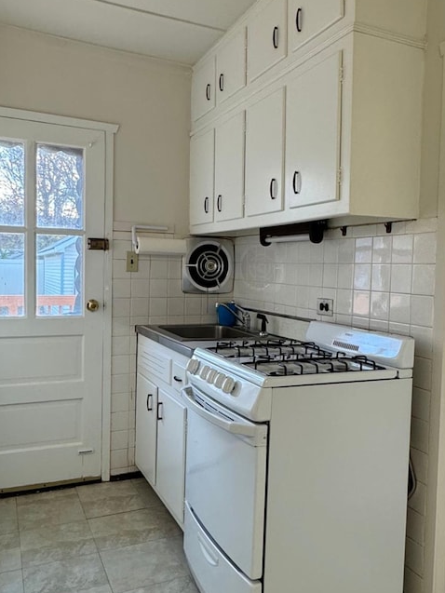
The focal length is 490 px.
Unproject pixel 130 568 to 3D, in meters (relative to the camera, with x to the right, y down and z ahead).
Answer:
(-0.40, 1.18, 2.12)

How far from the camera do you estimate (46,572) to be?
2.09 meters

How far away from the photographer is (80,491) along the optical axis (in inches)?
112

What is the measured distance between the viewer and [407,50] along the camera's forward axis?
1.77 m

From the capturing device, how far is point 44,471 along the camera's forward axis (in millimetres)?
2849

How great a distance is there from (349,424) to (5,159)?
89.7 inches

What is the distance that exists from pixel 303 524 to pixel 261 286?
1.59 m

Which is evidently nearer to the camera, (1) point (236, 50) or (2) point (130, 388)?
(1) point (236, 50)

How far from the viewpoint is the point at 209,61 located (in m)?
2.82

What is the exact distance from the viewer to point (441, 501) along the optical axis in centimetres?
174

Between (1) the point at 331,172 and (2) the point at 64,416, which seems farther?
(2) the point at 64,416

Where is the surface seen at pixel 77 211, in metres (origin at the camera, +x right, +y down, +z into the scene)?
(-0.84, -0.49, 2.86)

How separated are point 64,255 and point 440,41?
2135 millimetres

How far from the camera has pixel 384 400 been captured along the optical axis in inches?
66.0

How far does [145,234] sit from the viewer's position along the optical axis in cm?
303

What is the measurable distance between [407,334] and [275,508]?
32.2 inches

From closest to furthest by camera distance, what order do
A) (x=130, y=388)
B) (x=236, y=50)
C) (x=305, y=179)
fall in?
1. (x=305, y=179)
2. (x=236, y=50)
3. (x=130, y=388)

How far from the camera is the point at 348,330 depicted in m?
2.00

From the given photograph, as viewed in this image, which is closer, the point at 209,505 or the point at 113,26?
the point at 209,505

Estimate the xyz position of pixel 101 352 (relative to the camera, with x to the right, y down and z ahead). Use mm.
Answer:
(-727, 335, 2943)

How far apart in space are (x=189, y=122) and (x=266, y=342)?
1.59 metres

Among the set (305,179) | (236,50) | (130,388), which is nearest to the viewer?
(305,179)

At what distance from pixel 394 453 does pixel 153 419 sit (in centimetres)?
138
